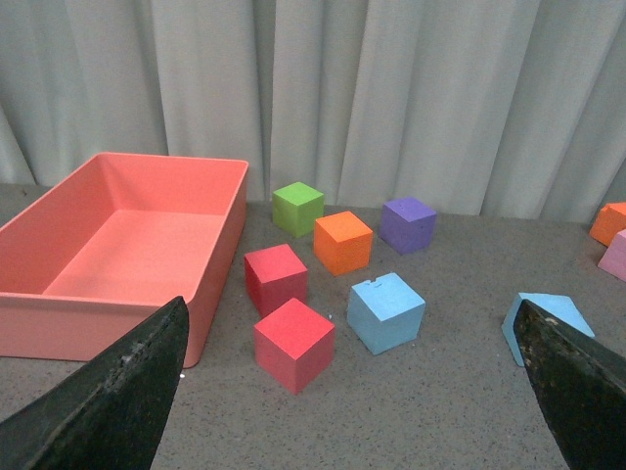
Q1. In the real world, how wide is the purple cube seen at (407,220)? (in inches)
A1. 3.3

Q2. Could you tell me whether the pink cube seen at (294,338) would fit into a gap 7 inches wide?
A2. yes

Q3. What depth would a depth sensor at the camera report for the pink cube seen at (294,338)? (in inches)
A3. 14.9

